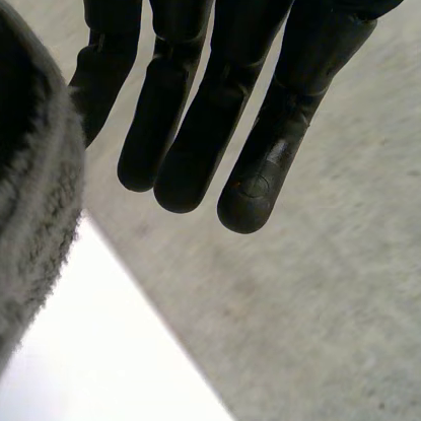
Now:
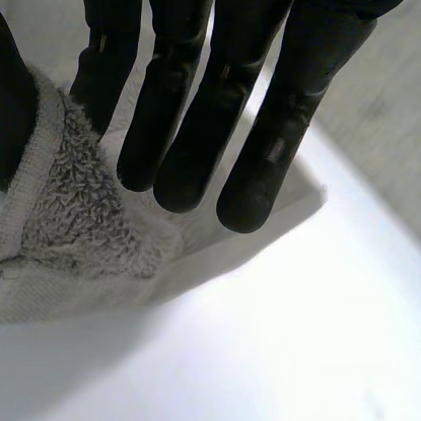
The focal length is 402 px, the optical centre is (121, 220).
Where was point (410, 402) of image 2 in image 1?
out of view
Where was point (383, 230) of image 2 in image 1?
[138, 327]
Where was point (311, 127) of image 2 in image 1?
[101, 238]
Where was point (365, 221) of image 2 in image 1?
[120, 322]
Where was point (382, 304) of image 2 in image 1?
[103, 397]
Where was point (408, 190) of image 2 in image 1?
[164, 292]
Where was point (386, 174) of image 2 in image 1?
[150, 279]
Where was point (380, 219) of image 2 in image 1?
[140, 317]
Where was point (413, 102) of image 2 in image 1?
[164, 229]
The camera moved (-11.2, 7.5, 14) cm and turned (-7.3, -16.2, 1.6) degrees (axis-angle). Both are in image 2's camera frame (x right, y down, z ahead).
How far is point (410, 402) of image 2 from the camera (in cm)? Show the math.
Match in image 1: out of view, so can't triangulate
Estimated depth ~ 28.4 cm
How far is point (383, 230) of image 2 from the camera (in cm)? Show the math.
Match in image 1: (138, 327)
Lens distortion: too large to triangulate
Estimated depth ~ 49.3 cm
